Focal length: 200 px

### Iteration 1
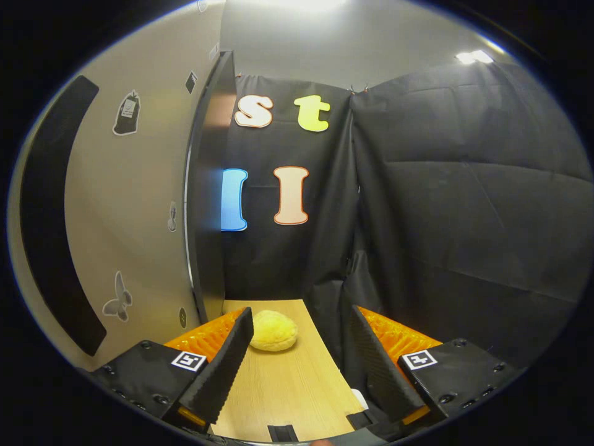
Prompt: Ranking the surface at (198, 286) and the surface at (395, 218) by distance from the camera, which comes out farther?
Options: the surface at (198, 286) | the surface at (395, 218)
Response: the surface at (395, 218)

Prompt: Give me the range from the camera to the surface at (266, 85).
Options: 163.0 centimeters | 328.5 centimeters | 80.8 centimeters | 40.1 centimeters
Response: 80.8 centimeters

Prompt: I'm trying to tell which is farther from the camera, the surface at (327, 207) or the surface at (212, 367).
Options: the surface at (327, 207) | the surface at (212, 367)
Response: the surface at (327, 207)


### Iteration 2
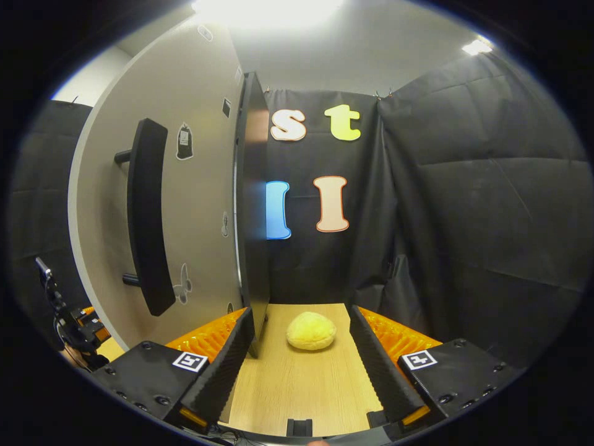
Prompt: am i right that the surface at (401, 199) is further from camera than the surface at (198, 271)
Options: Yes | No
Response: Yes

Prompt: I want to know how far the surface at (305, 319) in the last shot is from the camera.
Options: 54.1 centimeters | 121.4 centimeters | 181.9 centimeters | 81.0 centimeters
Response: 54.1 centimeters

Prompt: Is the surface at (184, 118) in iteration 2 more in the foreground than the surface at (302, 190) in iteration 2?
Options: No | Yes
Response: Yes

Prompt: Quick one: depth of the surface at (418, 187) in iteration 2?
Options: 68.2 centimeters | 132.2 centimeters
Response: 68.2 centimeters

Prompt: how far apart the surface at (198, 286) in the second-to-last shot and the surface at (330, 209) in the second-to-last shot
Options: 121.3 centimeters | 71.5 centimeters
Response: 71.5 centimeters

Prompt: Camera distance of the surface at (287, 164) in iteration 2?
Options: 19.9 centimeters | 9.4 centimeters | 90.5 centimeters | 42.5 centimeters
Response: 90.5 centimeters

